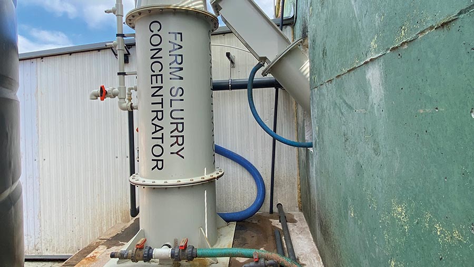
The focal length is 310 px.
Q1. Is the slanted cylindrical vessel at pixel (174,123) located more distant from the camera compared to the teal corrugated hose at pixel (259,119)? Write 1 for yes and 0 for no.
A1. 0

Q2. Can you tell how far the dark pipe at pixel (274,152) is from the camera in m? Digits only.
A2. 3.41

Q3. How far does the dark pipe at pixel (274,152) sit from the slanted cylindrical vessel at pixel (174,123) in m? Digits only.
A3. 1.40

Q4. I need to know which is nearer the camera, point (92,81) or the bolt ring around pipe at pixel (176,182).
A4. bolt ring around pipe at pixel (176,182)

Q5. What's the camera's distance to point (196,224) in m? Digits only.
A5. 2.46

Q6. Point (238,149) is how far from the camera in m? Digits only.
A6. 3.60

